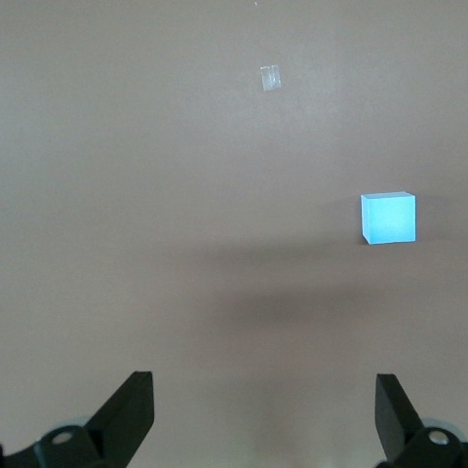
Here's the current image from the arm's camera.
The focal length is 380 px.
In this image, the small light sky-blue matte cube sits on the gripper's right.
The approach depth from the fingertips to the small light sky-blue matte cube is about 34 cm.
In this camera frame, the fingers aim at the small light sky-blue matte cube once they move up.
